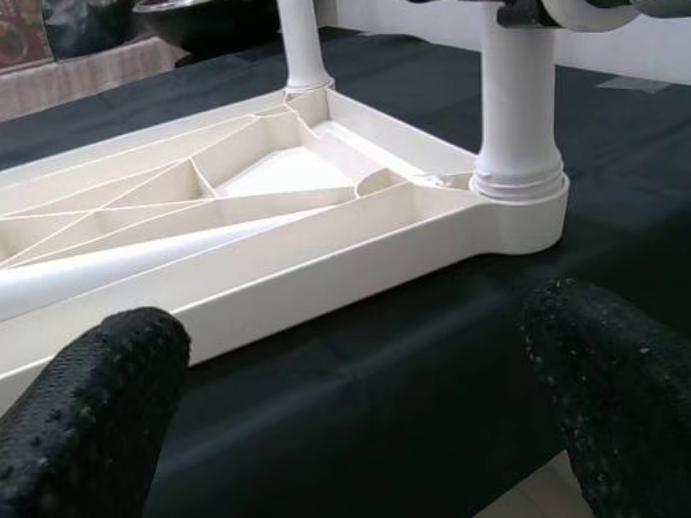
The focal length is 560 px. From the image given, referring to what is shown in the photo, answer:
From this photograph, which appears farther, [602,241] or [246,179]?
[246,179]

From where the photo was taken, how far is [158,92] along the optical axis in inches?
29.53

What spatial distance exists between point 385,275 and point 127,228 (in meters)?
0.157

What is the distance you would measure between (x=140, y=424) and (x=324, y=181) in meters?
0.357

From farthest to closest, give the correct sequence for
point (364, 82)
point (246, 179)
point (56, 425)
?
1. point (364, 82)
2. point (246, 179)
3. point (56, 425)

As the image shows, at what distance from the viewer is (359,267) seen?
276mm

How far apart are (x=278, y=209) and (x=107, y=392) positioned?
0.941 feet

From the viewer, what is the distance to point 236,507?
210 mm

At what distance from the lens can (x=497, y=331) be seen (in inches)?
9.98

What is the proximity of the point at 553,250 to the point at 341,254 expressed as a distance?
0.109 meters

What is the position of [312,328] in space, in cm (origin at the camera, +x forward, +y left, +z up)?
(27.0, 1.6, -3.3)

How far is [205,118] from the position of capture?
20.36 inches

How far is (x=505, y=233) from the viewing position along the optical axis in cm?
28.5

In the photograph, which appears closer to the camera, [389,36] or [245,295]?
[245,295]

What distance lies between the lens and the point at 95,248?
31.5 centimetres

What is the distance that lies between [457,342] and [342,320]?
0.056 m

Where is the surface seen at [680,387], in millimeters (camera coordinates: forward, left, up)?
(68, -39, -15)

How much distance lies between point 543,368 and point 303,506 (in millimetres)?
156

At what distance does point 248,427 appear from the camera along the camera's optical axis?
0.220m

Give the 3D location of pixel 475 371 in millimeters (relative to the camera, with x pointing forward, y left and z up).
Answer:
(245, -56, -48)

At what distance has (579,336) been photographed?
84mm

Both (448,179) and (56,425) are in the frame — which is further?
(448,179)

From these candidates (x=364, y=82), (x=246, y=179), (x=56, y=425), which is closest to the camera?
(x=56, y=425)
